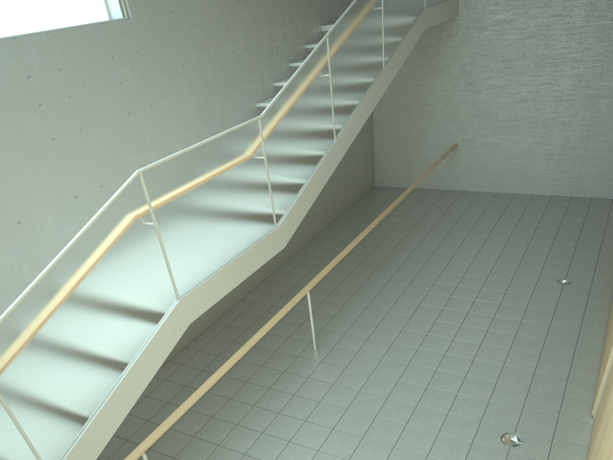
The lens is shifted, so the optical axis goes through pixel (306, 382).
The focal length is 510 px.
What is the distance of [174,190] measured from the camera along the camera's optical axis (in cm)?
382

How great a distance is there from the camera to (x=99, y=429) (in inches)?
145

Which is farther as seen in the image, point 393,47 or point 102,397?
point 393,47

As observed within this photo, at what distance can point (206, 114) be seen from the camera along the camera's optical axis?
6.05 m

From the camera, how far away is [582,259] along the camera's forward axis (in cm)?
724

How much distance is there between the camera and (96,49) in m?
4.67

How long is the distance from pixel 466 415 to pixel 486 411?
0.67ft

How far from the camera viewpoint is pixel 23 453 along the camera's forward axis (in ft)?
10.5

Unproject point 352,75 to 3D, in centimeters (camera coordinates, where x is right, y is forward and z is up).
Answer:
(52, 578, 349)

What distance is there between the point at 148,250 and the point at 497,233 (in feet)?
20.9

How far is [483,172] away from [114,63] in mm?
7047

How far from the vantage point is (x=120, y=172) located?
5.18m

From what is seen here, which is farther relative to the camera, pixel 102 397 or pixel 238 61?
pixel 238 61

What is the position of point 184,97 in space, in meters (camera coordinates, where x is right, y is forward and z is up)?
(-1.37, 5.71, 3.19)

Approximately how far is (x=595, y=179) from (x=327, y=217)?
15.3 feet

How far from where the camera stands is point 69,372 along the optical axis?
3369mm

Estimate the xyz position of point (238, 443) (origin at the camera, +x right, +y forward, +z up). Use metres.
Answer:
(-0.68, 5.10, -0.61)

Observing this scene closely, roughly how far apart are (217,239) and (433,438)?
2.69 m

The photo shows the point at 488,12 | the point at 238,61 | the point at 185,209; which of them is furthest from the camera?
the point at 488,12

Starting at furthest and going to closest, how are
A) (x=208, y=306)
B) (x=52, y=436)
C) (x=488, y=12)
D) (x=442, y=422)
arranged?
(x=488, y=12) > (x=442, y=422) > (x=208, y=306) > (x=52, y=436)

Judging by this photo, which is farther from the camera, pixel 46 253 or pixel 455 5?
pixel 455 5

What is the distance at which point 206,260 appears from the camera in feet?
14.1

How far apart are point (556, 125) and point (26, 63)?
8.05 meters
